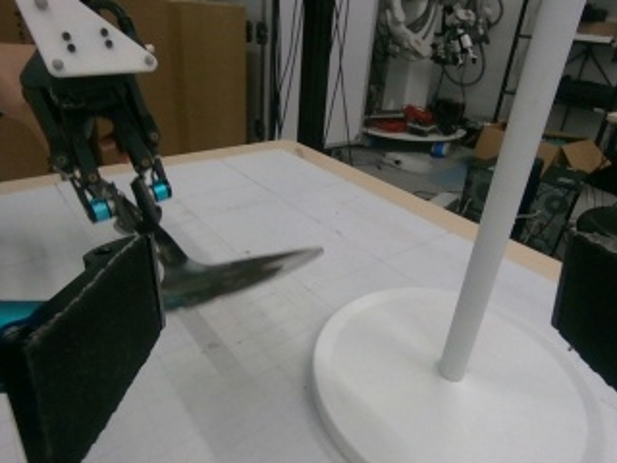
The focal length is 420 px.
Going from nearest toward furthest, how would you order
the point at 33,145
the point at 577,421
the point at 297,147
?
the point at 577,421 < the point at 297,147 < the point at 33,145

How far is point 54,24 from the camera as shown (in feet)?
0.800

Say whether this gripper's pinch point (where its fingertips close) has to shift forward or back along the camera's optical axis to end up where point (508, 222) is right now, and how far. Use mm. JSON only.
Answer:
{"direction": "forward", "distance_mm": 134}

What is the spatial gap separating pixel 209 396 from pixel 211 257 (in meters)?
0.185

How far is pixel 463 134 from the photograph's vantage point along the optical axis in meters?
3.175

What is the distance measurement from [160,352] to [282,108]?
171.6 cm

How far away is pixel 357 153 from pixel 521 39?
1.572m

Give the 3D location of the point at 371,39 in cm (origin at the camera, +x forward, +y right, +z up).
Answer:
(269.9, 40.6, 124.2)

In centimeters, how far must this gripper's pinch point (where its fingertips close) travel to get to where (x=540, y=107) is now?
17.0

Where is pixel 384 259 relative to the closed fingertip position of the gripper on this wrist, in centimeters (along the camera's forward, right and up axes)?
(35.4, 7.5, -2.5)

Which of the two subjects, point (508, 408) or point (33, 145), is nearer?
point (508, 408)

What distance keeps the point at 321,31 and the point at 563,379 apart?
1.351 meters

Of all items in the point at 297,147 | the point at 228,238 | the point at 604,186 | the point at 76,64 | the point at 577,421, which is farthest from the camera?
the point at 604,186

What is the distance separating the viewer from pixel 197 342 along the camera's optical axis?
13.28 inches

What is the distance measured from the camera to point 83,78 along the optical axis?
286 mm

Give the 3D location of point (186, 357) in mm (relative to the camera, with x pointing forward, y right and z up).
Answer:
(323, -94, -97)

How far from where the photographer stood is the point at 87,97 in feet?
0.956

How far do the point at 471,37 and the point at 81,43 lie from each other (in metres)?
3.585

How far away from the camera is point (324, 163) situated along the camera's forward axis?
0.789 metres

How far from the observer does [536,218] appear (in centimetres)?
172.8

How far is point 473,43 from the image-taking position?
327.7cm

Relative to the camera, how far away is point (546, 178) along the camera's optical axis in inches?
67.23

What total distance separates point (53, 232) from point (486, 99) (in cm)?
366.8

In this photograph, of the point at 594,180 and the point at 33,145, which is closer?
the point at 33,145

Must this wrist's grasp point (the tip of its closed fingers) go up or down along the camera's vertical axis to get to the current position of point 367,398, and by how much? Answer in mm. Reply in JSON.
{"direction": "down", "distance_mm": 106}

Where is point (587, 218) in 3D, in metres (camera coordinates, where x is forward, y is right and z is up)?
(1.129, 0.760, 0.034)

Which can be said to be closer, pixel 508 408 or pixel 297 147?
pixel 508 408
